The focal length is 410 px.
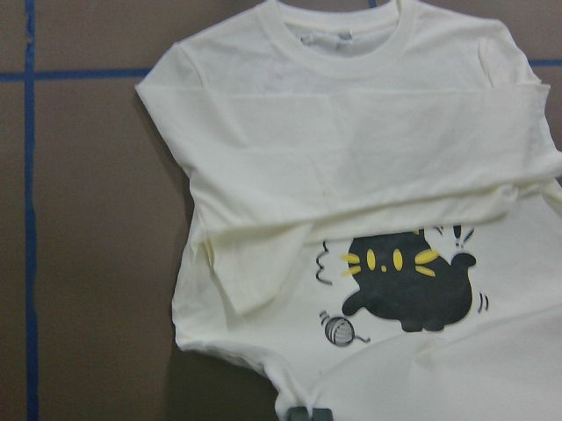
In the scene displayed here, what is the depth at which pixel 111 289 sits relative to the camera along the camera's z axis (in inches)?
15.42

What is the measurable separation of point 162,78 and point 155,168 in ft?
0.338

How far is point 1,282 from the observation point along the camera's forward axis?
37.7 cm

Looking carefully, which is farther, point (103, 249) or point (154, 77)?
point (154, 77)

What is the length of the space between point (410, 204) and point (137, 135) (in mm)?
307

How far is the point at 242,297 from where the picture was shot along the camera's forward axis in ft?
1.340

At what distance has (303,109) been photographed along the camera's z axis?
1.526 feet

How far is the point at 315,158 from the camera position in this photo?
1.486 feet

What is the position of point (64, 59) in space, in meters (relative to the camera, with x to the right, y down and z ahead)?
(-0.231, -0.164, 0.434)

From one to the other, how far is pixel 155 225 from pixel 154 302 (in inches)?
2.97

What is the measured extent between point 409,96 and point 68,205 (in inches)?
15.68

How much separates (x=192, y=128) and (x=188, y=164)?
0.041 m

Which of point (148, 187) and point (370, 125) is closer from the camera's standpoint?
point (148, 187)

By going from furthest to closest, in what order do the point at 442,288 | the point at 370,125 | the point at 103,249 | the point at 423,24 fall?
the point at 423,24 > the point at 370,125 > the point at 442,288 > the point at 103,249

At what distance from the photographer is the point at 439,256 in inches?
17.80

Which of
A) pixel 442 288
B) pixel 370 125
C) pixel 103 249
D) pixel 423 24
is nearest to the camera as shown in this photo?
pixel 103 249

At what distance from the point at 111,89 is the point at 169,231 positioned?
0.168 meters

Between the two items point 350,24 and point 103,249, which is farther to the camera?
point 350,24

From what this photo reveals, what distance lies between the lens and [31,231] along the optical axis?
0.391 m

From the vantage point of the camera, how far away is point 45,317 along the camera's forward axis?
377 millimetres

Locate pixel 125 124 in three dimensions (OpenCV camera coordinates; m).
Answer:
(-0.164, -0.094, 0.430)

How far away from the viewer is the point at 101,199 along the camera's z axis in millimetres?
409

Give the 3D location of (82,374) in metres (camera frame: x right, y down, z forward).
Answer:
(-0.182, 0.148, 0.372)
